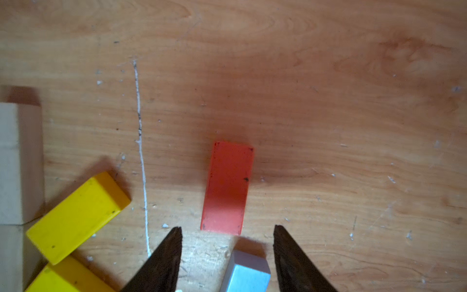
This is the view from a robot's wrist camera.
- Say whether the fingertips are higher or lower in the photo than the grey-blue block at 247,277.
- In the photo, the fingertips appear higher than the grey-blue block at 247,277.
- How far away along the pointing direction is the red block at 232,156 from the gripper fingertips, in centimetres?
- 3.5 centimetres from the fingertips.
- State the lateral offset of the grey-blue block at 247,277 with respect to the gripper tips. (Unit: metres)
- Close to 0.013 metres to the right.
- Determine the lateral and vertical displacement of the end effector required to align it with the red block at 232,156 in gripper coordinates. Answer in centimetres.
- Move the gripper 0.2 centimetres to the right and 2.9 centimetres up.
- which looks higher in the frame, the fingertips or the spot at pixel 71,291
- The fingertips are higher in the frame.
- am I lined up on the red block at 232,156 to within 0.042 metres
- yep
